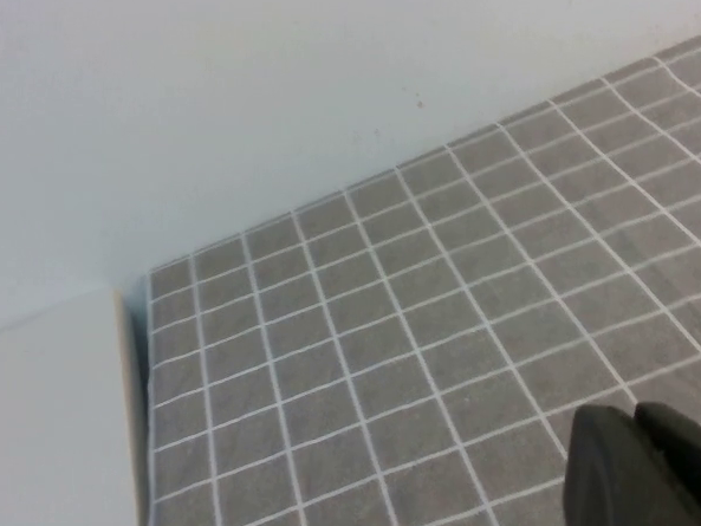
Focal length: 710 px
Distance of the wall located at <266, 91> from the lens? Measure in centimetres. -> Roughly 55.9 cm.
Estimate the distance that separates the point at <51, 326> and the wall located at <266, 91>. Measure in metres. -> I'd say 0.278 m.
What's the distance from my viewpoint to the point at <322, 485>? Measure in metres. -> Around 0.422 m.
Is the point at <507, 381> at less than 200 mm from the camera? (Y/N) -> N
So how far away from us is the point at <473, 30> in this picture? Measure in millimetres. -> Maybe 577 mm.
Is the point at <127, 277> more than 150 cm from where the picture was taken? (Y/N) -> N
